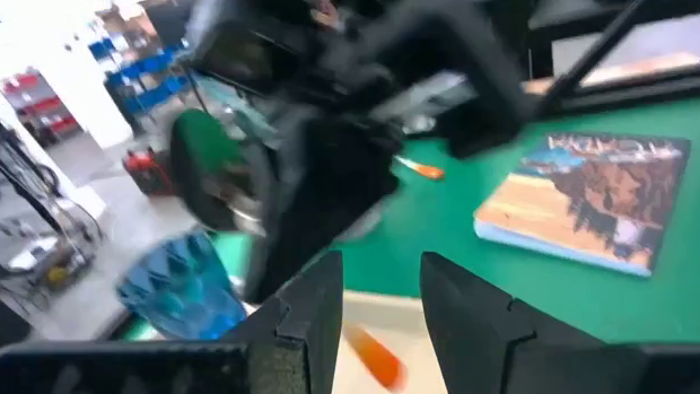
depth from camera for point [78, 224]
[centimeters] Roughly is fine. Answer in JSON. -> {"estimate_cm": 412}
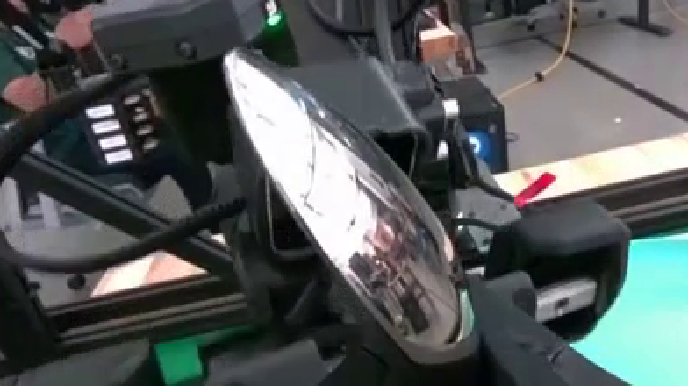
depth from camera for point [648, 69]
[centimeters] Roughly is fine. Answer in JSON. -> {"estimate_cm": 312}
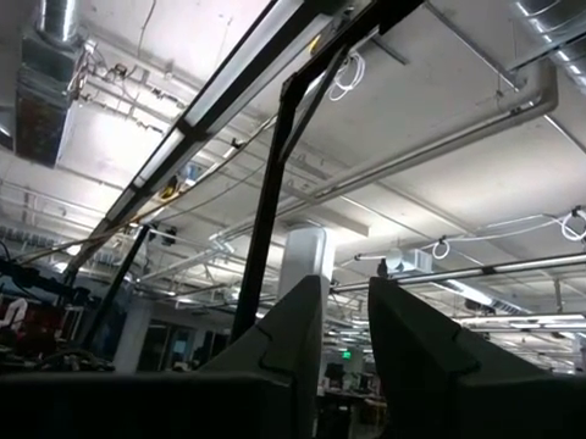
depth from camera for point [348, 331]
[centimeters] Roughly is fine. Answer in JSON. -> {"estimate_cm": 446}
